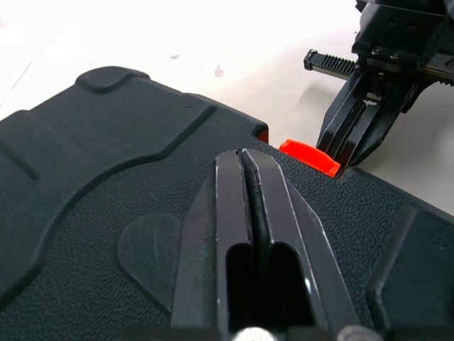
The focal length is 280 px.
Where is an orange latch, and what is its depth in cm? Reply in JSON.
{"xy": [310, 157], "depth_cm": 13.8}
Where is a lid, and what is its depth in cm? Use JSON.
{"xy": [107, 185], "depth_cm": 11.6}
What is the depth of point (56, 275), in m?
0.09
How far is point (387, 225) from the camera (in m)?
0.10
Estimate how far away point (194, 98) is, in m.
0.15
